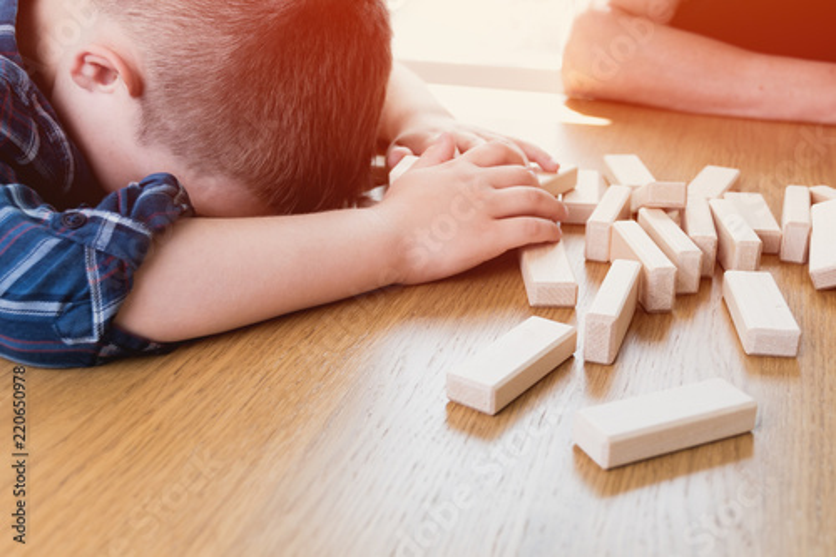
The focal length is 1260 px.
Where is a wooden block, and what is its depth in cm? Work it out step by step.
Position in the image: (662, 422)
Endpoints: (574, 440), (756, 403)
Apparent size = sqrt((756 - 574)**2 + (440 - 403)**2) = 186 px
Real size ~ 7.2 cm
Depth = focal length * real size / apparent size = 1260 * 7.2 / 186 = 48.8 cm
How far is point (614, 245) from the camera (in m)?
0.636
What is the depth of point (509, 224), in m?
0.637
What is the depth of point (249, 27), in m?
0.613
